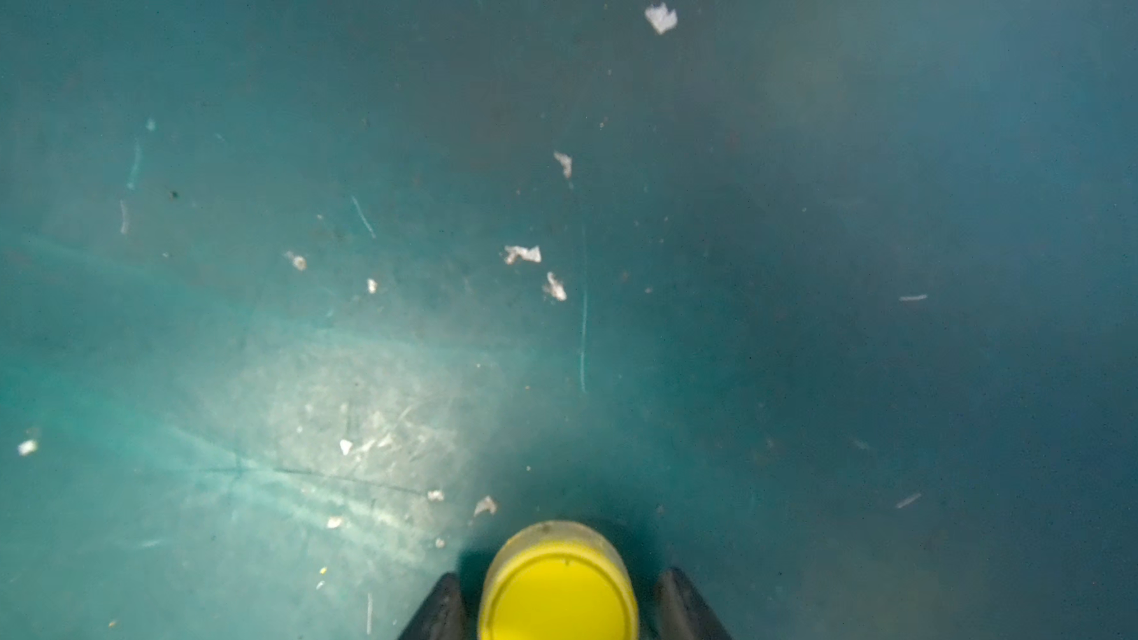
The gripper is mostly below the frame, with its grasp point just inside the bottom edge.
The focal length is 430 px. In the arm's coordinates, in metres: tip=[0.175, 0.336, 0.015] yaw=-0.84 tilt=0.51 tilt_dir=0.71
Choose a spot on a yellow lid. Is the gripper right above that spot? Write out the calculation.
Yellow lid: pixel (559, 635)
Where the gripper would land: (554, 603)
Offset right in the image: about 0.001 m
Offset up in the image: about -0.001 m
Image right, in the arm's axes = (cos(yaw), sin(yaw)) = (cos(-0.84), sin(-0.84)) = (0.667, -0.745)
Image up, in the arm's axes = (-sin(yaw), cos(yaw)) = (0.745, 0.667)
Move = offset right * image right + offset up * image up = 0.001 * (0.667, -0.745) + (-0.001) * (0.745, 0.667) = (0.000, -0.001) m
New position = tip + move = (0.175, 0.336) + (0.000, -0.001) = (0.175, 0.335) m
Distance to move = sqrt(0.000^2 + (-0.001)^2) = 0.001 m
Lined up (within 0.02 m)? 0.001 < 0.02, so yes
